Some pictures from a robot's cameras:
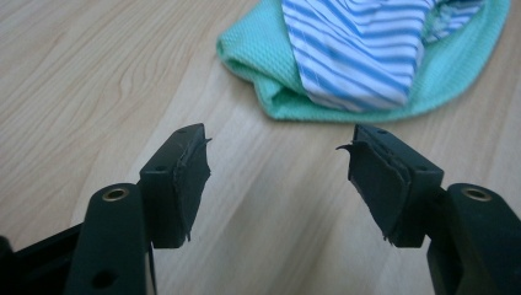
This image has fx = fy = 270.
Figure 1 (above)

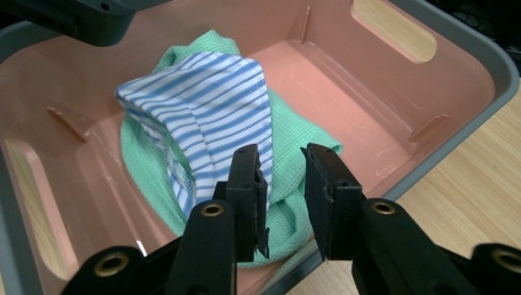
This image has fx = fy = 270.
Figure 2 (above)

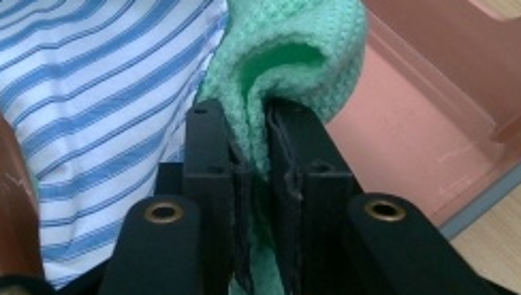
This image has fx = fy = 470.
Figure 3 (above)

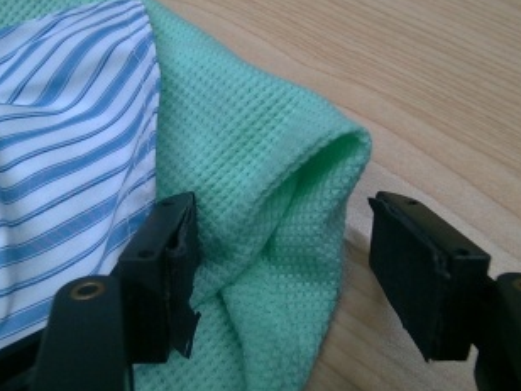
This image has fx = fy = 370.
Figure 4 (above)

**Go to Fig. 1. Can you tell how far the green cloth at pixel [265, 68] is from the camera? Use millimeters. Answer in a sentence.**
The depth is 138 millimetres.

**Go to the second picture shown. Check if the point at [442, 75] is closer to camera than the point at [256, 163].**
No.

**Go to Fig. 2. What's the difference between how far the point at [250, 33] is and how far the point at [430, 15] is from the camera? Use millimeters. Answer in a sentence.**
The point at [250, 33] is farther by 67 millimetres.

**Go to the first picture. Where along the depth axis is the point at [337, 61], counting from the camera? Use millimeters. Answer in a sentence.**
The point at [337, 61] sits about 137 millimetres away.

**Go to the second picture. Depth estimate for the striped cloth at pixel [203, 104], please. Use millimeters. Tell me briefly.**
Looks like 202 millimetres.

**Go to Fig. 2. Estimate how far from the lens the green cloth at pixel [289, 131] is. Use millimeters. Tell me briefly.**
196 millimetres from the camera.

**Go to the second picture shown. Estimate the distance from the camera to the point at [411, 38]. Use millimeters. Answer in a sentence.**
I'd say 308 millimetres.

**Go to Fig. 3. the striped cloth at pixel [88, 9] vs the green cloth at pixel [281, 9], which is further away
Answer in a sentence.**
It's the striped cloth.

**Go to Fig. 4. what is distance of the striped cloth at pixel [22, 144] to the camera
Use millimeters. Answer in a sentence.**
The striped cloth at pixel [22, 144] sits about 99 millimetres away.

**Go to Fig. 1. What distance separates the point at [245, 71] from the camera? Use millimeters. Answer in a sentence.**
Its depth is about 149 millimetres.

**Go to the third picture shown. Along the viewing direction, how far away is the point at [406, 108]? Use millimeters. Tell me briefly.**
Maybe 272 millimetres.

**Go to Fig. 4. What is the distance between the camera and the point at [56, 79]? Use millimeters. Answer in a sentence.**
It's about 109 millimetres away.

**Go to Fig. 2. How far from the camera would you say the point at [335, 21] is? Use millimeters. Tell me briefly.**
252 millimetres or so.

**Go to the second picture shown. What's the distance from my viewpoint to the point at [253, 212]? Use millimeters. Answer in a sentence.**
The depth is 76 millimetres.

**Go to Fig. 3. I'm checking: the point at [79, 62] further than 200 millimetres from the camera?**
No.

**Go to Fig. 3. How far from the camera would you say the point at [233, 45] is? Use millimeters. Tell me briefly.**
Maybe 100 millimetres.

